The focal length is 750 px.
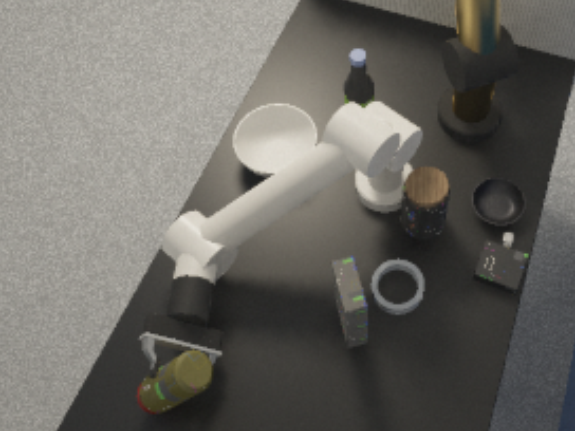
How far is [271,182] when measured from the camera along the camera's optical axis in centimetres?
129.1

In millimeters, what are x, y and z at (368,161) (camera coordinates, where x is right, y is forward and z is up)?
(131, 1202, 86)

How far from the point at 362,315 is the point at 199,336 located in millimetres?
274

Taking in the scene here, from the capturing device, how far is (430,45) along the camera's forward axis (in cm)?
164.7

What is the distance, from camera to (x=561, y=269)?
6.878 ft

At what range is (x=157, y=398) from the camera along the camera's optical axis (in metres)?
1.252

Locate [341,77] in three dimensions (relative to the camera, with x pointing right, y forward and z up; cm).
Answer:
(11.7, 162.8, 30.5)

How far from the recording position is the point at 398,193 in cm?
144.2

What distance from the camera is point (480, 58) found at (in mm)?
1320

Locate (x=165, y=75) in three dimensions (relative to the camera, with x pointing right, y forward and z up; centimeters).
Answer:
(-40.6, 255.9, 47.5)

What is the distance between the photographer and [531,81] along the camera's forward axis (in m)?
1.575

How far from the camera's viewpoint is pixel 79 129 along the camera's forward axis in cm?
248.5

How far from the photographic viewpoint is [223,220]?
4.358ft
